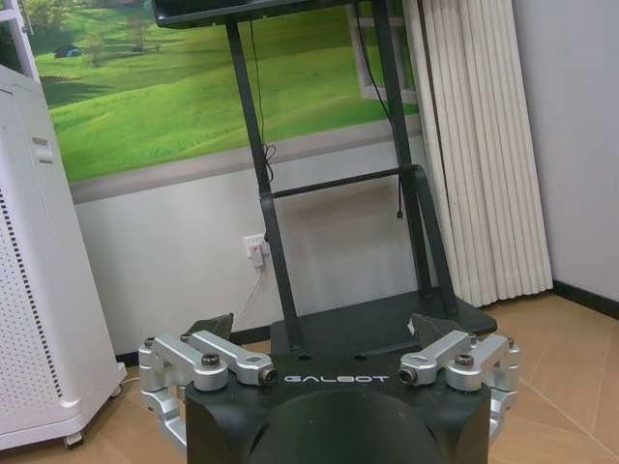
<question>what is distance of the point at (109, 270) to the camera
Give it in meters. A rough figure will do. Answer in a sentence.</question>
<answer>That's 1.5 metres.</answer>
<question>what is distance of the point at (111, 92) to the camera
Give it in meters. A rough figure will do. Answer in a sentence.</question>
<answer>That's 1.4 metres.</answer>
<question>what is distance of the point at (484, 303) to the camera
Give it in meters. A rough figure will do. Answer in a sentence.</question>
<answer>That's 1.4 metres.</answer>
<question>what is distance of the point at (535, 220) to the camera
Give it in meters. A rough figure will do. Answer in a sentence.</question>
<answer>That's 1.4 metres.</answer>
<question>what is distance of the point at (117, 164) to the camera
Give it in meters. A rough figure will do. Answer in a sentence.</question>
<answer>That's 1.4 metres.</answer>
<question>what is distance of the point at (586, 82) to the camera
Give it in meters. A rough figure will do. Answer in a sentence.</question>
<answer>That's 1.1 metres.</answer>
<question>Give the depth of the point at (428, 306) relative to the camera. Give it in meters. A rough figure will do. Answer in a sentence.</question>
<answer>The depth is 1.4 metres.</answer>
